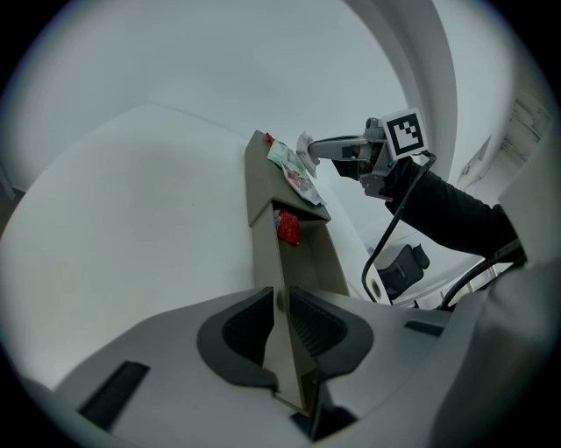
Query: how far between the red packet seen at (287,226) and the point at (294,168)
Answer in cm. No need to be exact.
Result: about 11 centimetres
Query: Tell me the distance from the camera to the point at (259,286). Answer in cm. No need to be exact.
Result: about 14 centimetres
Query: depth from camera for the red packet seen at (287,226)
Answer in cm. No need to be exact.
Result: about 21 centimetres
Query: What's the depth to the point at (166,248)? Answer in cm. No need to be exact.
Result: about 11 centimetres
